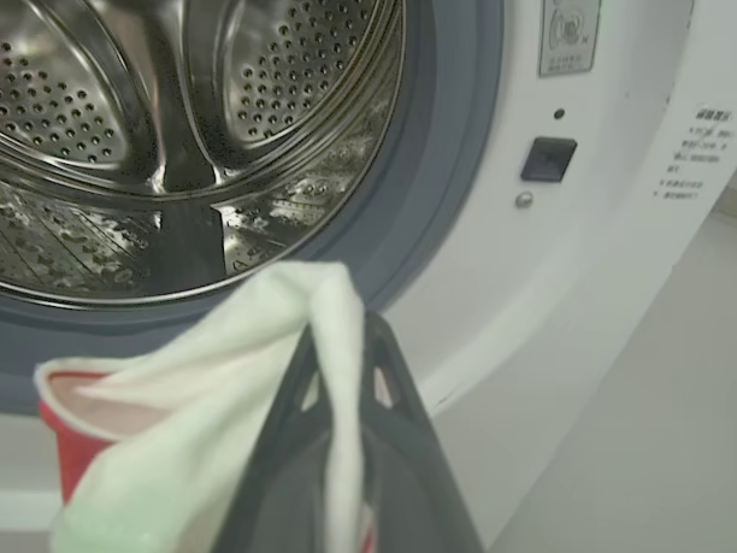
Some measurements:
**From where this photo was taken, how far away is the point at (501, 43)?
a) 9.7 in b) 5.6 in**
a

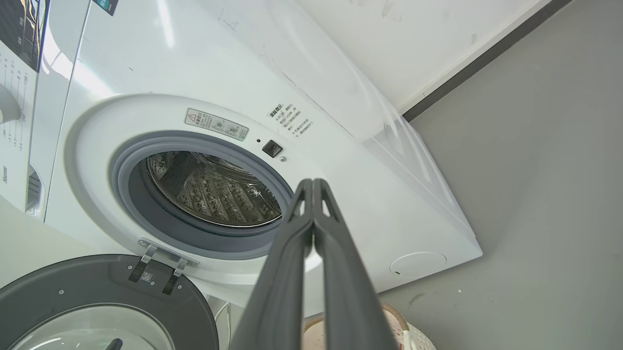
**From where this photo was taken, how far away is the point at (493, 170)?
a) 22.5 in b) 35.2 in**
a

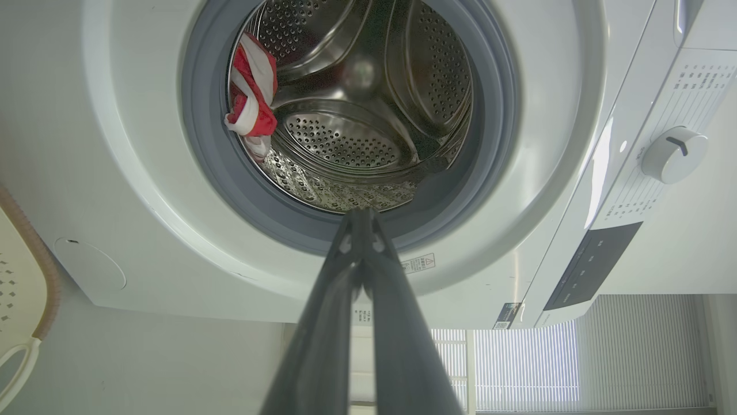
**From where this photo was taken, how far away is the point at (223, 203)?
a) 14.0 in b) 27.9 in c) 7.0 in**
a

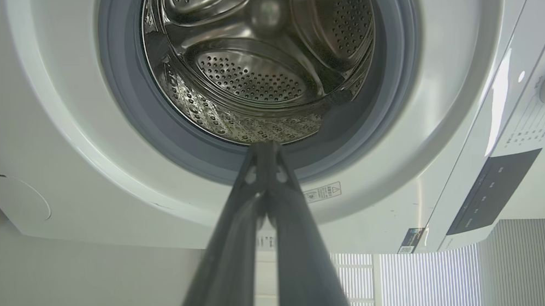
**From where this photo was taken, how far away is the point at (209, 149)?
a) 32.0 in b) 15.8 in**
b

